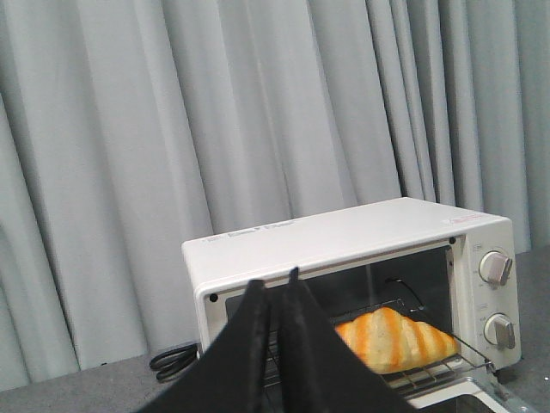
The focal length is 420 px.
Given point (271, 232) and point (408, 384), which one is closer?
point (408, 384)

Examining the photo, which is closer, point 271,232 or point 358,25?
point 271,232

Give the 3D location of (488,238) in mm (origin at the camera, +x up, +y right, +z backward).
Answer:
(-53, 231, -462)

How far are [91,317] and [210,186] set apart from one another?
0.917 feet

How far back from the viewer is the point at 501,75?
88.4cm

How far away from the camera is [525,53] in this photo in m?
0.901

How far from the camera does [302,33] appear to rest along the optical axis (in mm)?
717

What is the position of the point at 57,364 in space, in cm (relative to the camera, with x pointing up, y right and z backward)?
(-27.1, -33.8, -66.2)

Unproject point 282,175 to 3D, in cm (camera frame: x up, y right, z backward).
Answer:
(2.5, 1.3, -78.2)

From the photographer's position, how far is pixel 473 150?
87.9cm

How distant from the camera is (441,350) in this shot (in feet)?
1.399

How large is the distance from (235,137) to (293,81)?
5.66 inches

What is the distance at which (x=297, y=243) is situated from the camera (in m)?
0.480

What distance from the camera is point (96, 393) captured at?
60.4 centimetres

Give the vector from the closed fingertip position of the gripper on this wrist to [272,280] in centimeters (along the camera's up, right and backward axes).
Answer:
(-5.4, -0.2, -28.9)

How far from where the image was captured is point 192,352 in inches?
25.74

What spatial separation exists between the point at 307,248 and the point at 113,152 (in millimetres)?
387

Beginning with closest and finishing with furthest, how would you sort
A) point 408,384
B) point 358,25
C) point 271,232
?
1. point 408,384
2. point 271,232
3. point 358,25

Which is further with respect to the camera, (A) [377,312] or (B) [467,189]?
(B) [467,189]

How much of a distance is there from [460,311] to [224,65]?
490mm

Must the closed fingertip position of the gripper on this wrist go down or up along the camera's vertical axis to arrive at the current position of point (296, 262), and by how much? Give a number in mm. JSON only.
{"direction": "down", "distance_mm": 39}

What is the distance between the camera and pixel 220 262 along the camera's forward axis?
451 mm

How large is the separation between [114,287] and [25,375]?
18.3 cm

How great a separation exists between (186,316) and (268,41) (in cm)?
49.5

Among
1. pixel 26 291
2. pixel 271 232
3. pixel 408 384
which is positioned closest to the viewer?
pixel 408 384

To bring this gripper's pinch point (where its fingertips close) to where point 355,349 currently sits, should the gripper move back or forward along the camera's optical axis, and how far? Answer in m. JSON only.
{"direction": "forward", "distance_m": 0.310}

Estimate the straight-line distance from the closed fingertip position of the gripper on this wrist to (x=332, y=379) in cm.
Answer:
4.9
